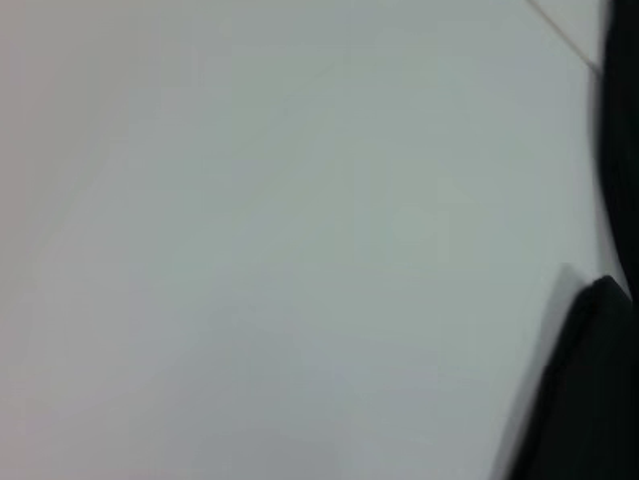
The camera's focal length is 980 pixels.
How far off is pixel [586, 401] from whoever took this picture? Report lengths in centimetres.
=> 27.8 centimetres or so.
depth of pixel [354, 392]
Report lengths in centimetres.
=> The camera is 22.4 centimetres from pixel [354, 392].
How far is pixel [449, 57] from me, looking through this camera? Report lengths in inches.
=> I'd say 12.7 inches.
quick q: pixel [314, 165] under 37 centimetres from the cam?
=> Yes
